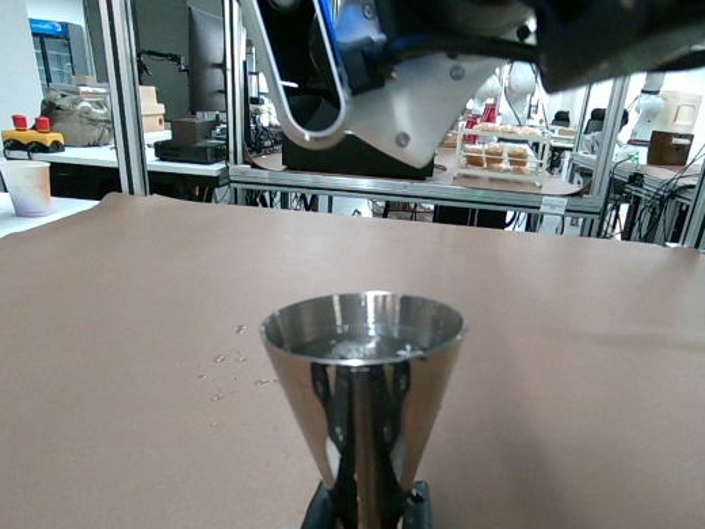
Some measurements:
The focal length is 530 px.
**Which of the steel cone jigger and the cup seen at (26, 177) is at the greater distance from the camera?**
The cup

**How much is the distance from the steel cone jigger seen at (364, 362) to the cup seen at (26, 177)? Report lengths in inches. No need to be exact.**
42 inches

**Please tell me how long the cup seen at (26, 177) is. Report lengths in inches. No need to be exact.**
4 inches

